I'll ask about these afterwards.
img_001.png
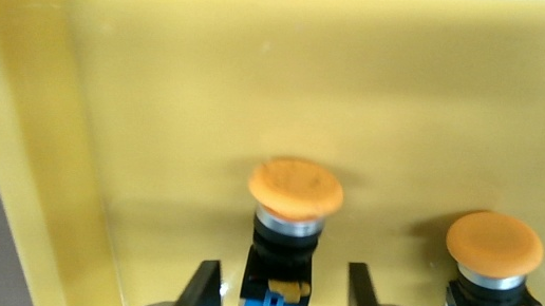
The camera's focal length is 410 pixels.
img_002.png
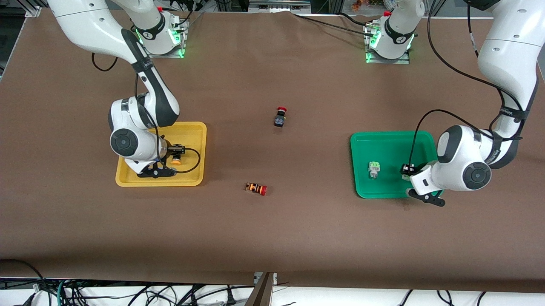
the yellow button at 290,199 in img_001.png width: 4.0 cm.
